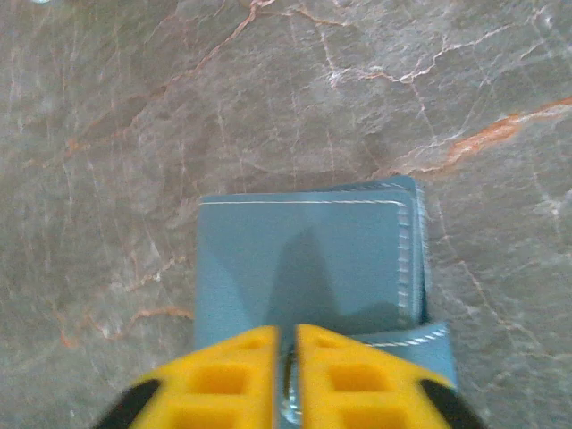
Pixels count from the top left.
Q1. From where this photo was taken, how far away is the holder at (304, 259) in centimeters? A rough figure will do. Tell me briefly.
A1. It's 10 centimetres away.

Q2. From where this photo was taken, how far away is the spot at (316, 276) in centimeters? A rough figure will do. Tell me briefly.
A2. It's 10 centimetres away.

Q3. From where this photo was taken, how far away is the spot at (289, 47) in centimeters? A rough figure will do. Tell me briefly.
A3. It's 14 centimetres away.

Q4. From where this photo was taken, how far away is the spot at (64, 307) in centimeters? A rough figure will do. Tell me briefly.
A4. It's 17 centimetres away.

